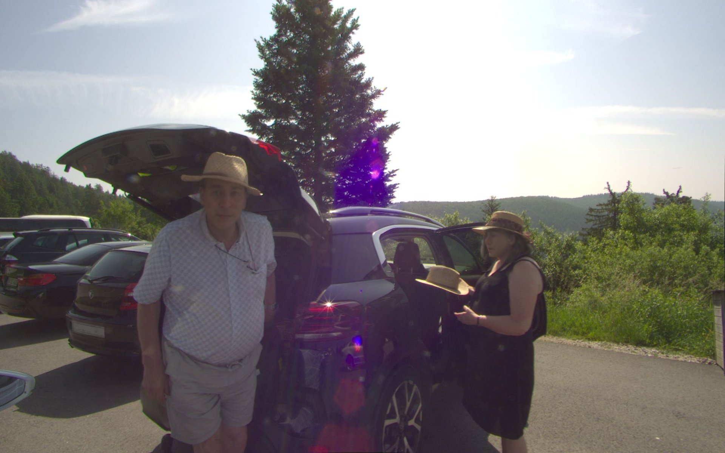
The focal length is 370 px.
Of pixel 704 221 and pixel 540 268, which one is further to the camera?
pixel 704 221

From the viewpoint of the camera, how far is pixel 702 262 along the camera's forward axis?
10.8m

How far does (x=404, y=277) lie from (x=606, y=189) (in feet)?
196

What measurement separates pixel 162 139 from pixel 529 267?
178 cm

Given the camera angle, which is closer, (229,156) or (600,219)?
(229,156)

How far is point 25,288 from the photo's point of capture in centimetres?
548

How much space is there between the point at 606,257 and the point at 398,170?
762 centimetres

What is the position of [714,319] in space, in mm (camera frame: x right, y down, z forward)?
(5114, 1206, 5399)

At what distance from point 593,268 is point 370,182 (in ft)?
28.5

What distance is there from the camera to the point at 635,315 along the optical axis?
618 centimetres

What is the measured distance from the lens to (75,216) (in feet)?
115

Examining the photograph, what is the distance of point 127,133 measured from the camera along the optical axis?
152 cm

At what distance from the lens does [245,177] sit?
1.69 meters

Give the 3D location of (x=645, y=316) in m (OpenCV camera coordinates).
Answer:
(4.46, 1.26, 5.85)

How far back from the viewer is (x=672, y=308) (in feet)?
19.2

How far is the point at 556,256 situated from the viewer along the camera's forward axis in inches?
696

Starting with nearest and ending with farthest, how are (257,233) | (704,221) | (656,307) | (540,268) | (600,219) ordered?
(257,233) → (540,268) → (656,307) → (704,221) → (600,219)

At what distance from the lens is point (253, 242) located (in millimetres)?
1508

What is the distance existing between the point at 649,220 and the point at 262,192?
16355mm

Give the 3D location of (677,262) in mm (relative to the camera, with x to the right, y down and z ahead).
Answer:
(8785, 775, 10348)

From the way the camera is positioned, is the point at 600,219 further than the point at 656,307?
Yes

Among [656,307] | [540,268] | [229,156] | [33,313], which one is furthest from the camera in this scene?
[656,307]

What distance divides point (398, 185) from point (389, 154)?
1.28m
